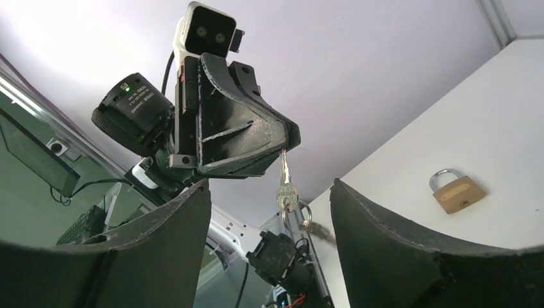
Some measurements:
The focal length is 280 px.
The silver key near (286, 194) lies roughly 1.3 cm from the fingertips.
